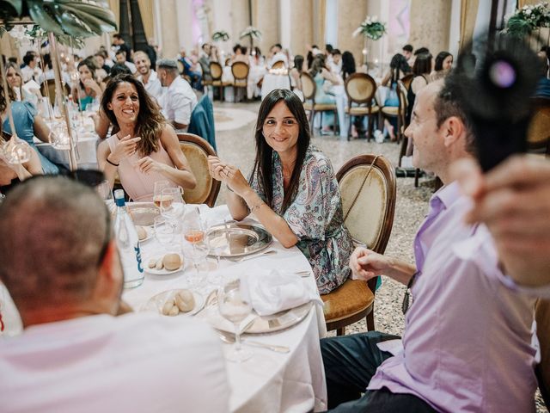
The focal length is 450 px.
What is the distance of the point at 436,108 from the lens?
4.44 ft

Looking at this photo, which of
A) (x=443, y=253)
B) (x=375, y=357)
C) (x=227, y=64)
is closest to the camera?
(x=443, y=253)

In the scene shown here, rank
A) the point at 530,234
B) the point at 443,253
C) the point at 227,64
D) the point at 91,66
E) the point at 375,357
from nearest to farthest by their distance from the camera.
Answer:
the point at 530,234 → the point at 443,253 → the point at 375,357 → the point at 91,66 → the point at 227,64

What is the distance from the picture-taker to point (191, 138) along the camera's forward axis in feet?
9.93

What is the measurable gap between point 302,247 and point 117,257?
1.26m

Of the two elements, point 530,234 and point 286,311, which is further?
point 286,311

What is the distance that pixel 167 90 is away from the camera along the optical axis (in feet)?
16.9

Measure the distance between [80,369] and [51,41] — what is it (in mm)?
1295

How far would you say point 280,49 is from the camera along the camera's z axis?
38.7ft

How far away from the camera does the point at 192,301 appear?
134 cm

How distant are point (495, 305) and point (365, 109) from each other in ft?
21.1

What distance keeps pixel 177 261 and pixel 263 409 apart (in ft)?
2.18

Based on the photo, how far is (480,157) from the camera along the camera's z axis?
1.60 feet

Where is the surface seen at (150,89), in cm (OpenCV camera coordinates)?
(-161, -152, 586)

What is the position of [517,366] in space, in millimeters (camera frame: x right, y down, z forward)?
(612, 402, 1142)

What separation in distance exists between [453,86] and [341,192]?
171 cm

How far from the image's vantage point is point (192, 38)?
16.5 metres

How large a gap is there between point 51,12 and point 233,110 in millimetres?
9866

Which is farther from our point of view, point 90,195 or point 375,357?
point 375,357

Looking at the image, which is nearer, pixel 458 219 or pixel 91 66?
pixel 458 219

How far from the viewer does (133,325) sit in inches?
27.9

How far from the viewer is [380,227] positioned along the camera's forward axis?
2.05 meters

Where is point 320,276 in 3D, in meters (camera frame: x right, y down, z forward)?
(0.20, 0.31, 2.00)
